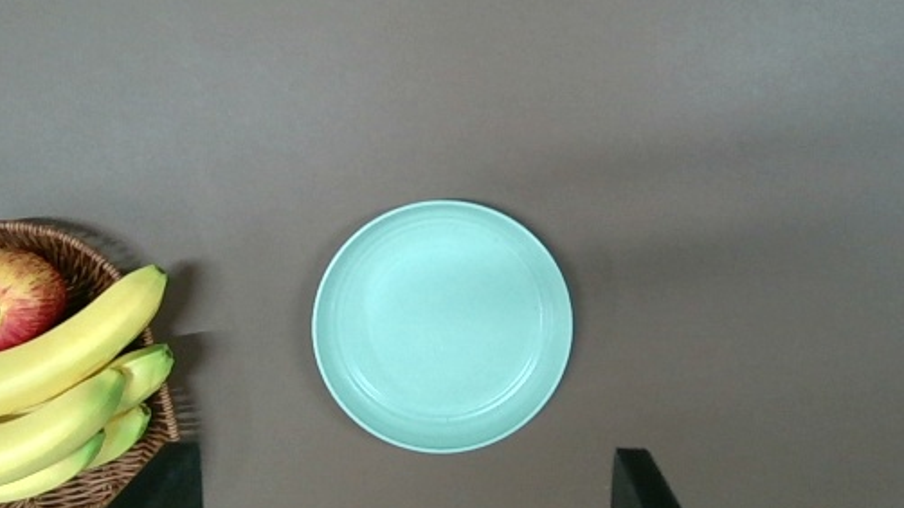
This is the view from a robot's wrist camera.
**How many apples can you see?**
I can see one apple.

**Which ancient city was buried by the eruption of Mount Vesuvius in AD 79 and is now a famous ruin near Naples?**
The city was Pompeii.

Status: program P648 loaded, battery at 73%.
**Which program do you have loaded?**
Program P648

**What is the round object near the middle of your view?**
A pale mint-green plate

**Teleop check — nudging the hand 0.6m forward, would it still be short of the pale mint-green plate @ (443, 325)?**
no

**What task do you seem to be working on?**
I seem to be moving fruit between the basket and the plate, though nothing has been placed on the plate in this view.

